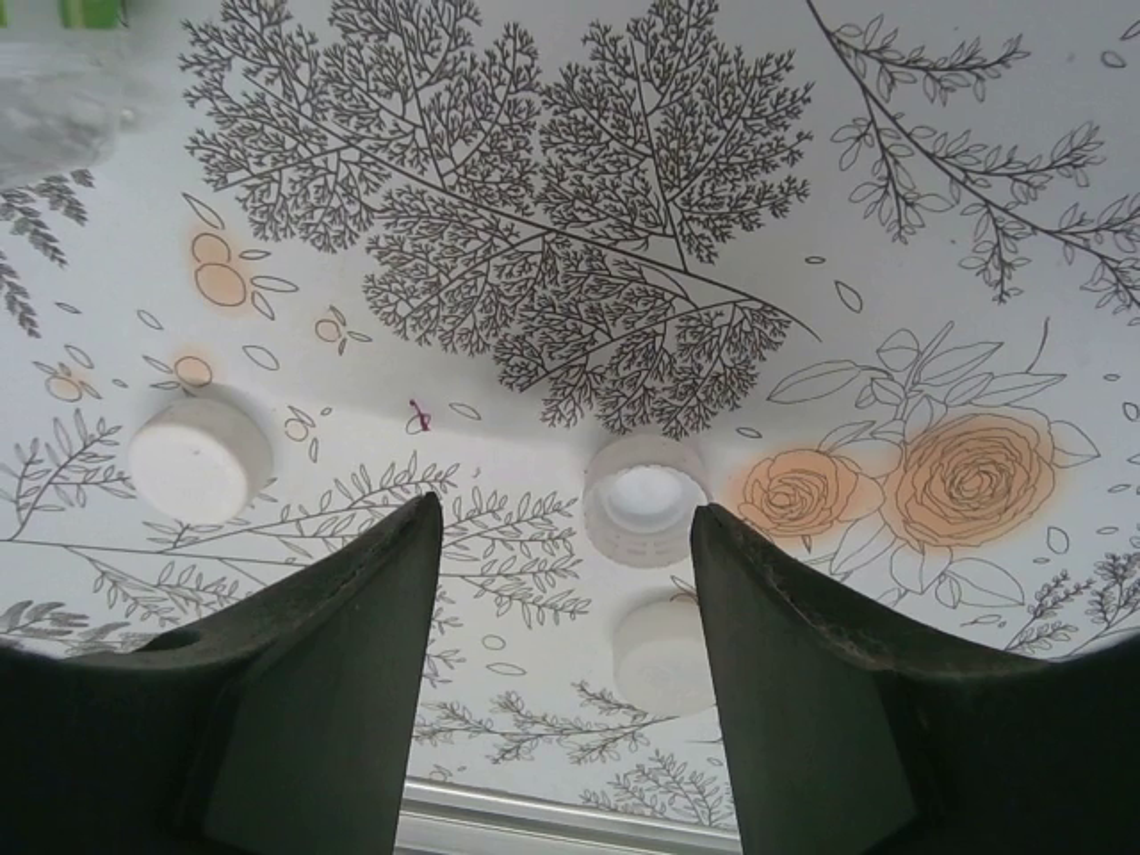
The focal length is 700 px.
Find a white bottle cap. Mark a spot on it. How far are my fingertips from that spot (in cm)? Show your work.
Where the fingertips would meet: at (565, 515), depth: about 14.9 cm
White bottle cap: at (200, 462), depth: about 16.1 cm
Forward = object depth - fingertip depth = 16.1 - 14.9 = 1.2 cm
Right of the fingertips: about -8.5 cm
Down from the fingertips: about -1.0 cm
Total distance = sqrt(forward^2 + right^2 + down^2) = sqrt(1.2^2 + (-8.5)^2 + (-1.0)^2) = 8.6 cm
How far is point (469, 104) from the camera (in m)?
0.13
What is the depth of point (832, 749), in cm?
6.8
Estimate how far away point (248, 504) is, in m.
0.17
